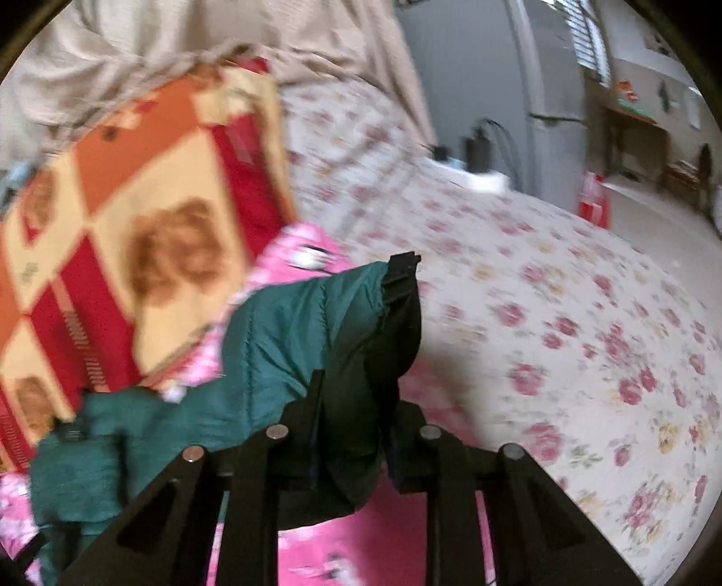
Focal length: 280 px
Could you estimate how far the cream bedsheet at (564, 315) is from the camera? A rough figure will do.
=> 19 centimeters
Estimate the extra distance from the camera to the spot at (400, 108) compared with the spot at (438, 271). A rough figure will do.
=> 14 centimeters
Is the spot at (318, 171) nearer the camera than the spot at (502, 311), or is it the reverse?
=> the spot at (502, 311)
